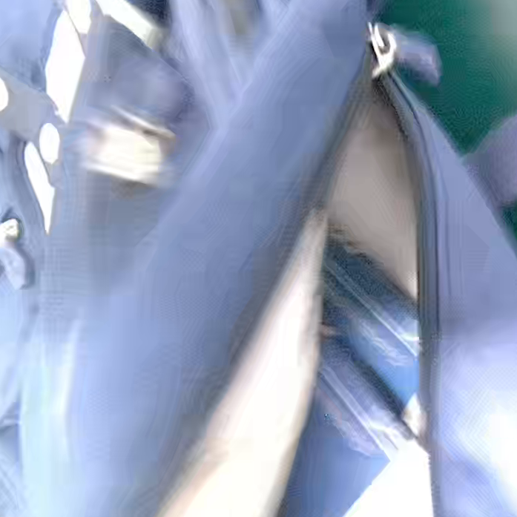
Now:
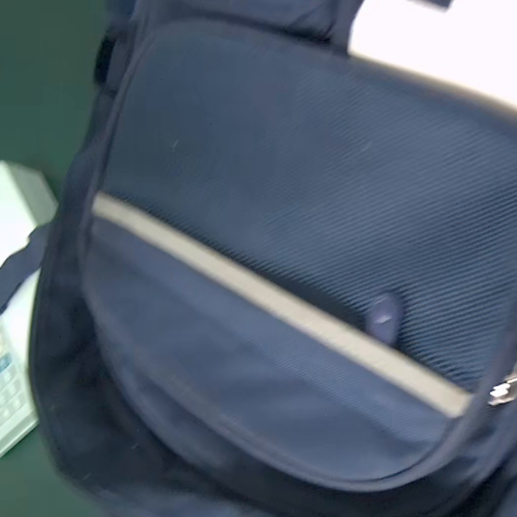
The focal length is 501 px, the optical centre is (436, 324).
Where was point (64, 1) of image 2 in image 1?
out of view
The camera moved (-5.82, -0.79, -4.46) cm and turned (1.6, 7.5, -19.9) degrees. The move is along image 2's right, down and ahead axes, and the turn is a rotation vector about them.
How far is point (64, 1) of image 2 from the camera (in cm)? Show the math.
In image 1: out of view, so can't triangulate
Estimated depth ≈ 38.9 cm
